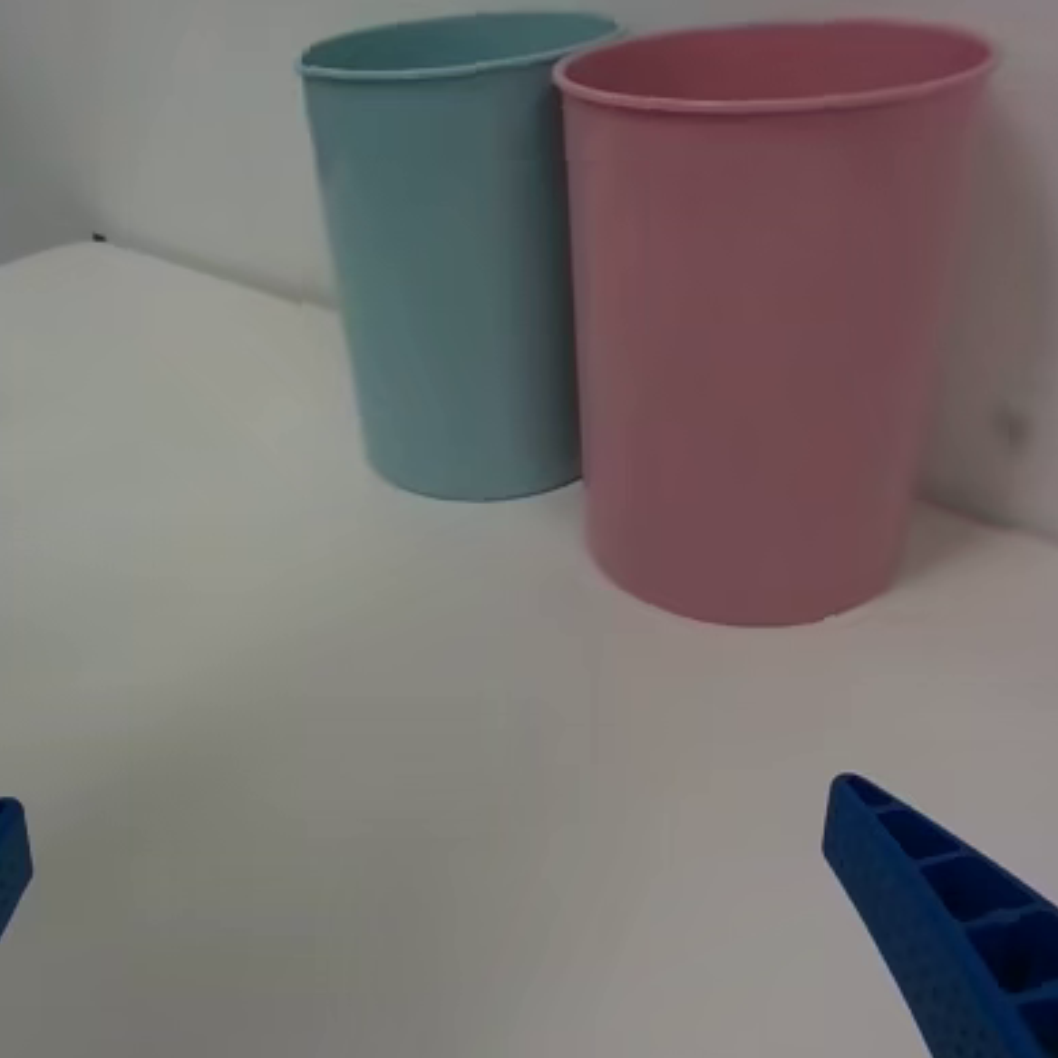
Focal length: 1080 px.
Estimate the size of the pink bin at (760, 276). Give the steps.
Real size ~ 26.5 cm
Edges: (773, 25), (793, 620)
Apparent size = sqrt((793 - 773)**2 + (620 - 25)**2) = 595 px
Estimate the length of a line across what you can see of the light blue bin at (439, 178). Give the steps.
Real size ~ 26.6 cm
Edges: (458, 17), (458, 496)
Apparent size = 496 - 17 = 479 px
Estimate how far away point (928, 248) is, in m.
0.389
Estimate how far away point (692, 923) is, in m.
0.345
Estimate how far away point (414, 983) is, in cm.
33.7
